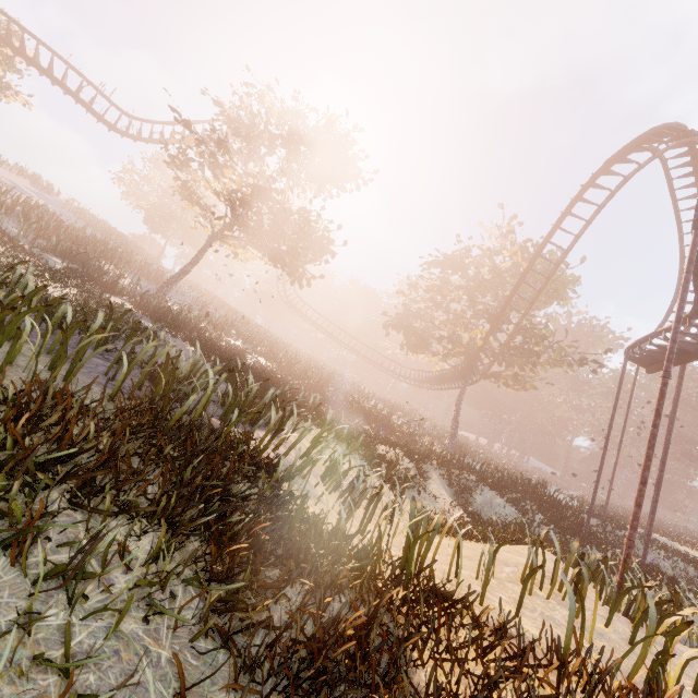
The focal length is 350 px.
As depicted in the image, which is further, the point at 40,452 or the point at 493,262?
the point at 493,262

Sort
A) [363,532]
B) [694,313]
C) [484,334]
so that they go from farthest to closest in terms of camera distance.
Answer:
[484,334] > [694,313] > [363,532]

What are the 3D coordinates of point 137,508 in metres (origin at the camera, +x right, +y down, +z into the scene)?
(-1.58, 1.20, 2.61)

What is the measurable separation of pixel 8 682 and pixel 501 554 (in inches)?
313

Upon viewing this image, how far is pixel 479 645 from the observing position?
350 centimetres

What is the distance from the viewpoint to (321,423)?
40.6ft

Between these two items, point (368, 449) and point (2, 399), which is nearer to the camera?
point (2, 399)

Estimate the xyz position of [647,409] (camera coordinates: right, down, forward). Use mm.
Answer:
(66131, 13420, 77375)

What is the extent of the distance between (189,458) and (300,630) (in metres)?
2.15

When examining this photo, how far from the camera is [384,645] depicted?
295 centimetres

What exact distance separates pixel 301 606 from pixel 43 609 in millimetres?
1840

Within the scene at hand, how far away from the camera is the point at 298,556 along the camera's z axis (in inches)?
152

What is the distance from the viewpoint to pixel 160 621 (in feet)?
8.02

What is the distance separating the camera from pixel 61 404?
3176 millimetres

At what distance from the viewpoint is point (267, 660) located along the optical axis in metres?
2.75

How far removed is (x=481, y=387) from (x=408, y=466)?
204 feet

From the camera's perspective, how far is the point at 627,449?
79.1m

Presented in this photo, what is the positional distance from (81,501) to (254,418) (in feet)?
16.4

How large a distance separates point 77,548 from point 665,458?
2070 centimetres

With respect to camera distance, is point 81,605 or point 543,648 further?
point 543,648

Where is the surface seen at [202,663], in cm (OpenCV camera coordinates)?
(-103, 222, 246)

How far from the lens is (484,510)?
47.6ft

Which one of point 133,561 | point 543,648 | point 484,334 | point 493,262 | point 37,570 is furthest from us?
point 493,262
